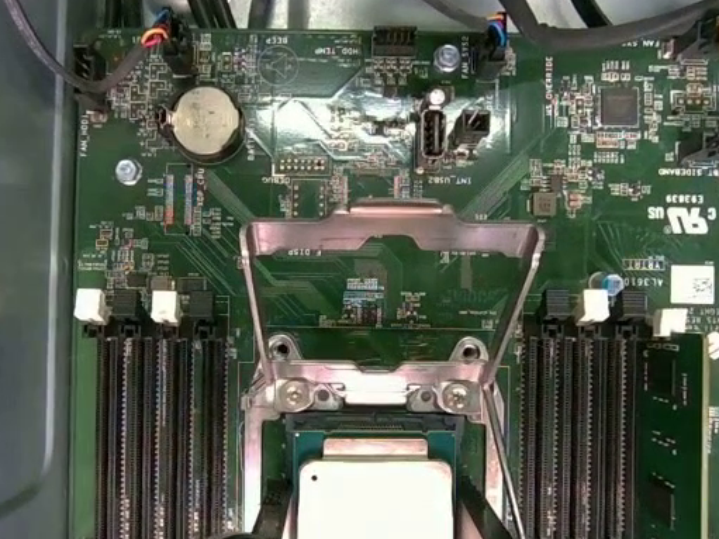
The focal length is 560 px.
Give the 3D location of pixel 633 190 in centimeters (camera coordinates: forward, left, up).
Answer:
(17.0, -8.2, 2.3)

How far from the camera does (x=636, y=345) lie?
0.524 ft

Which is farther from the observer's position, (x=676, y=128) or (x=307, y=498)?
(x=676, y=128)

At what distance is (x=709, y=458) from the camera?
16.4cm

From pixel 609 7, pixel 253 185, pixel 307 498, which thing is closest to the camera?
pixel 307 498

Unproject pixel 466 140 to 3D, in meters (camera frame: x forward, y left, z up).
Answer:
(0.167, -0.031, 0.038)

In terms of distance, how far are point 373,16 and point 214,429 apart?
14.0 cm

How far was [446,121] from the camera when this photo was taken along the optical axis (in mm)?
170

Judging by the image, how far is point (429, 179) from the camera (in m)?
0.168

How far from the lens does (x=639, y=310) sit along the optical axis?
0.485 feet

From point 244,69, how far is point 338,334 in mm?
84

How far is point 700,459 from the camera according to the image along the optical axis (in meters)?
0.132

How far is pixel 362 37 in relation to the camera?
172mm

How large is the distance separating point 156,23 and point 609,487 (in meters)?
0.181

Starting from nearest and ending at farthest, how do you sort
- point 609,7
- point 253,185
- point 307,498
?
point 307,498, point 253,185, point 609,7

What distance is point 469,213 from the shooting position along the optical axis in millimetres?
168

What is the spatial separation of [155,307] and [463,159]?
9.8cm

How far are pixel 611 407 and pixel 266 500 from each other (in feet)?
0.330

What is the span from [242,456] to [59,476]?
0.053 metres

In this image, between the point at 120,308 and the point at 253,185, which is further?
the point at 253,185

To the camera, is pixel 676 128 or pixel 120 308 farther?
pixel 676 128

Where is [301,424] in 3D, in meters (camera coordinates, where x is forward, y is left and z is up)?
(0.153, 0.016, -0.043)

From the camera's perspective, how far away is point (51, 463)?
0.152 metres
